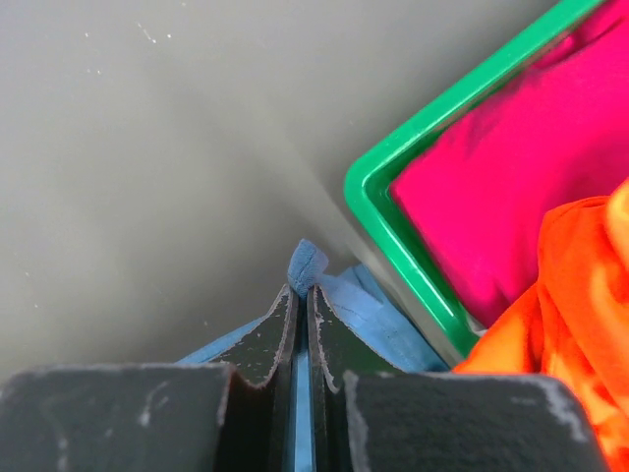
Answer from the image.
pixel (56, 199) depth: 12 in
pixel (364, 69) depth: 10 in
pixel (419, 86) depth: 10 in
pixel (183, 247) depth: 11 in
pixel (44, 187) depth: 12 in
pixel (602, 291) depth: 5 in
